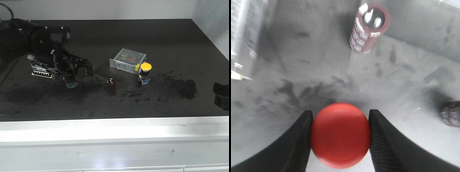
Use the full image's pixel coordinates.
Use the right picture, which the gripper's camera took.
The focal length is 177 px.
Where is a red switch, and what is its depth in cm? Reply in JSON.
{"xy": [340, 135], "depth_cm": 9.2}
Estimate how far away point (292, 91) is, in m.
0.210
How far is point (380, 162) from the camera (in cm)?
6.4
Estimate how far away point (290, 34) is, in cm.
22.5
